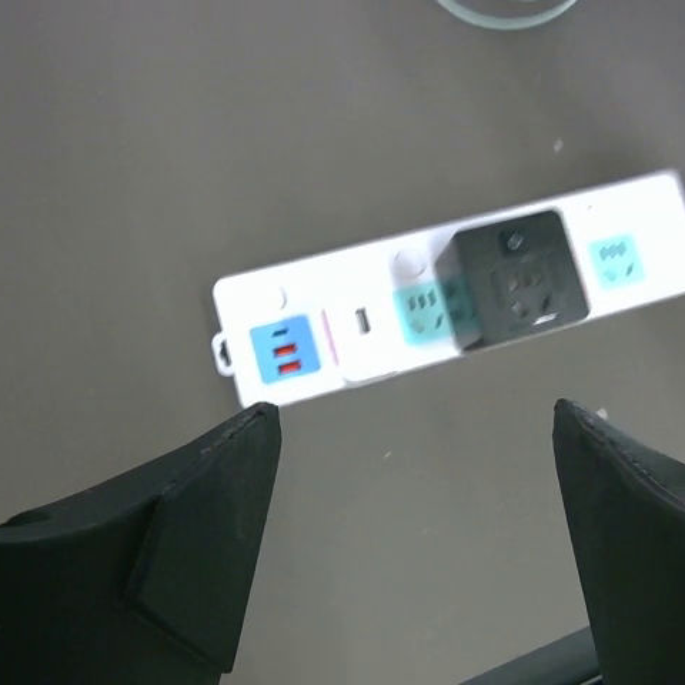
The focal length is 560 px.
Imagine showing someone this image flipped left-to-right; which object would they see farther left, the black adapter cube at x=520, y=270 or the power strip?
A: the power strip
B: the black adapter cube
B
If you widened the canvas to add room next to the black adapter cube at x=520, y=270 on the side away from the power strip, which edge would you extend, right or left?
A: left
B: right
B
